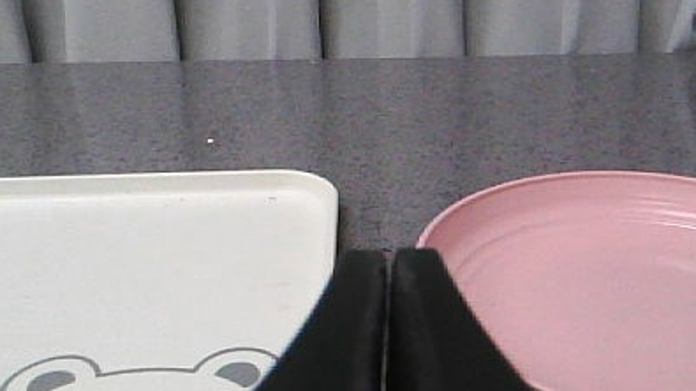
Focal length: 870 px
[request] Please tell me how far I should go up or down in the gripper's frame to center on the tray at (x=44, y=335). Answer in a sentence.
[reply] Relative to where the jaws point in the wrist view, the tray at (x=44, y=335) is 5.9 inches down.
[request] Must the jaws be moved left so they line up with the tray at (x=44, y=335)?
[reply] yes
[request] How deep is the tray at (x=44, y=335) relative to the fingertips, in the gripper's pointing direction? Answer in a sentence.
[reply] Projected onto the approach axis, the distance from the fingertips to the tray at (x=44, y=335) comes to 7.9 inches.
